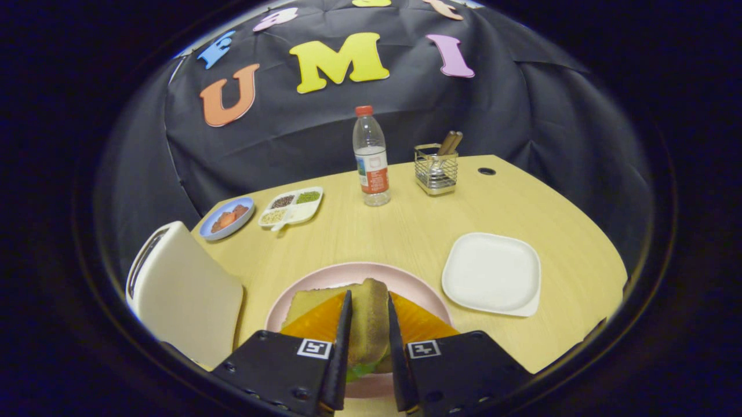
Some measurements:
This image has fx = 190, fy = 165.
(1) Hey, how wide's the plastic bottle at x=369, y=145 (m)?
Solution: 0.058 m
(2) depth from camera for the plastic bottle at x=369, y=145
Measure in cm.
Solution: 32.7 cm
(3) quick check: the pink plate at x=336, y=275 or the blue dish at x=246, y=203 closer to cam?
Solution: The pink plate
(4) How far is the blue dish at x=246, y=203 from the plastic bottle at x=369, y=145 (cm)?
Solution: 43.8 cm
